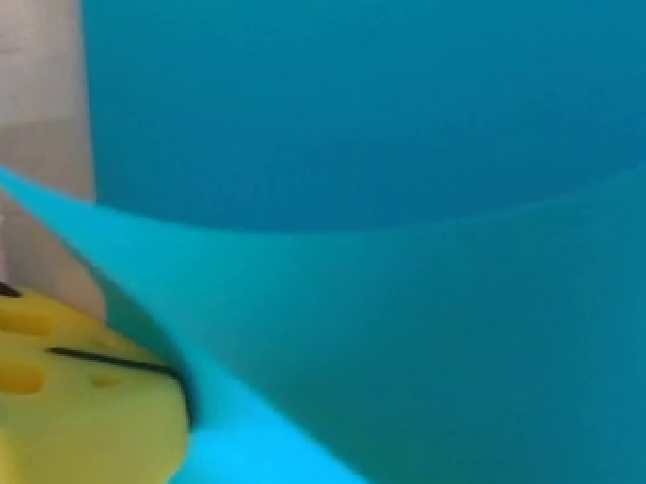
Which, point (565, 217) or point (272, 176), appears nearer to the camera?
point (565, 217)

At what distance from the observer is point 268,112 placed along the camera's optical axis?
3.72 inches

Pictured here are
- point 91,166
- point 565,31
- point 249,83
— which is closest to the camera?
point 565,31

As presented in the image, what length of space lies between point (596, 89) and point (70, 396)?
0.077 meters

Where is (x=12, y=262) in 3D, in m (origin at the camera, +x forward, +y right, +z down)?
(0.139, -0.061, 0.004)

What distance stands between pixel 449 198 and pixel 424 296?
1.1 centimetres

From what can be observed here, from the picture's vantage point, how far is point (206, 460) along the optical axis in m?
0.126

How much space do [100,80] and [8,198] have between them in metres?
0.038

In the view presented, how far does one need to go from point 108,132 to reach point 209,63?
2.4cm

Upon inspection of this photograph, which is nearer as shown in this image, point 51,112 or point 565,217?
point 565,217

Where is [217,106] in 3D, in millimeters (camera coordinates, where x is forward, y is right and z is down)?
(98, -14, -18)

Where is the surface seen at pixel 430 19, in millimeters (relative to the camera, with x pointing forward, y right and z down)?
(80, 11, -23)

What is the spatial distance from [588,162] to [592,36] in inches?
0.46

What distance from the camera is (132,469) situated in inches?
4.30

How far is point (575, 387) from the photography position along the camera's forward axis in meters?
0.081

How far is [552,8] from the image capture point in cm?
7.4

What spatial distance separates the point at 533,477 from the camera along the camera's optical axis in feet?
0.289

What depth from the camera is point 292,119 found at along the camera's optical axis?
0.093 m

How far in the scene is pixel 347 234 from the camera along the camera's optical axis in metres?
0.091

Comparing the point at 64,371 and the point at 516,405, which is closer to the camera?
the point at 516,405

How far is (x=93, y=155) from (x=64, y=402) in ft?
0.129

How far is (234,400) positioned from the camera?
4.57 inches

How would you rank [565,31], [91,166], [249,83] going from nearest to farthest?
[565,31]
[249,83]
[91,166]
